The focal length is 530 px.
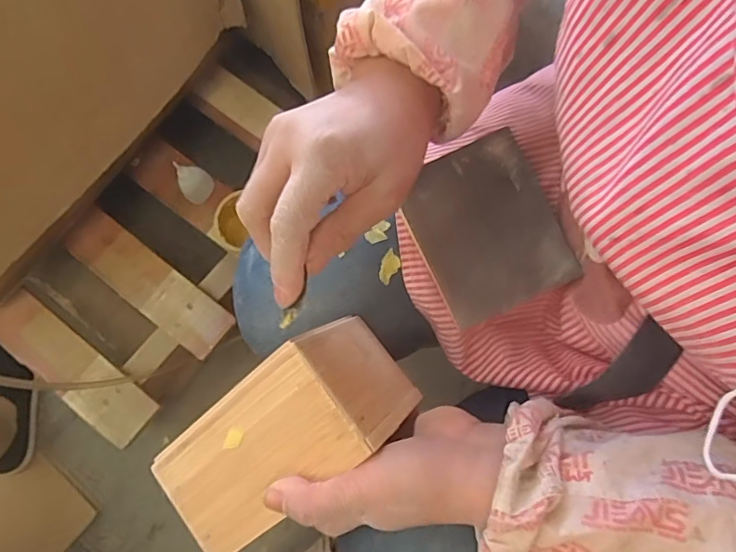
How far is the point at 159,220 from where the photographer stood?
2.864 ft

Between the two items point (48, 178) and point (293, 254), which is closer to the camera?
point (293, 254)

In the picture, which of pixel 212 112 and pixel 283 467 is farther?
pixel 212 112

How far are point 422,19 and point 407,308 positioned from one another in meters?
0.206

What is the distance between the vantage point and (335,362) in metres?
0.320

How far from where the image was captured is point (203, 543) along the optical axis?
1.109 feet

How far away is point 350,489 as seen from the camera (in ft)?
0.941

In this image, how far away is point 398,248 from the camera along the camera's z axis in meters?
0.393

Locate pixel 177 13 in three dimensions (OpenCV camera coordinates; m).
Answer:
(-0.228, -0.315, 0.633)

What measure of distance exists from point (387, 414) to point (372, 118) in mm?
178

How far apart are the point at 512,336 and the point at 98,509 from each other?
72.1 centimetres

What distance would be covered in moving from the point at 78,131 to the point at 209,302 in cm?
26.3

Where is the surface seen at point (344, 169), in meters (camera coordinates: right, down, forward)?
(-0.012, -0.055, 0.271)

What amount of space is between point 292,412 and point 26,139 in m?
0.472

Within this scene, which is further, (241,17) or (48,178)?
(241,17)

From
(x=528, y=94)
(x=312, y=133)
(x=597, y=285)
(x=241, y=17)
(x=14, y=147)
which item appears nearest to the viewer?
(x=312, y=133)

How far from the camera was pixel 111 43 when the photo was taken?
1.924ft

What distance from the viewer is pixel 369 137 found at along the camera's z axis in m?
0.275

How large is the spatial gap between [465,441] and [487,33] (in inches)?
9.27

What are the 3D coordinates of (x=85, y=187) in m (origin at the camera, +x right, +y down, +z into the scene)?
(-0.346, -0.109, 0.645)

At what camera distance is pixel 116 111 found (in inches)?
24.87

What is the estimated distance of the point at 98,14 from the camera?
0.557m

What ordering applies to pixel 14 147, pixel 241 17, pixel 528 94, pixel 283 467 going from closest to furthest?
pixel 283 467
pixel 528 94
pixel 14 147
pixel 241 17
